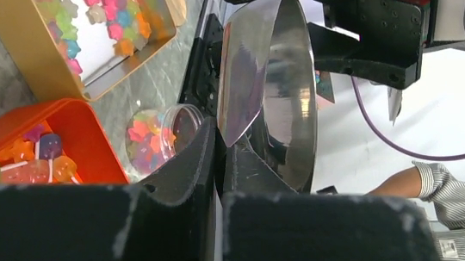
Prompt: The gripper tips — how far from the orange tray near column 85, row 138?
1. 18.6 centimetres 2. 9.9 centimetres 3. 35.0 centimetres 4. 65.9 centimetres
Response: 1

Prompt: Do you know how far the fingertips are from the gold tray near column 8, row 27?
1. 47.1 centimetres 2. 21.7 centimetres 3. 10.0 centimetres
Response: 2

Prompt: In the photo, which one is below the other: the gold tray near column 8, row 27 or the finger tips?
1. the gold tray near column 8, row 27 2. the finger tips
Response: 2

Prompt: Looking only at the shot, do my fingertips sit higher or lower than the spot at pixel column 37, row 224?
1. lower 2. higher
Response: 2

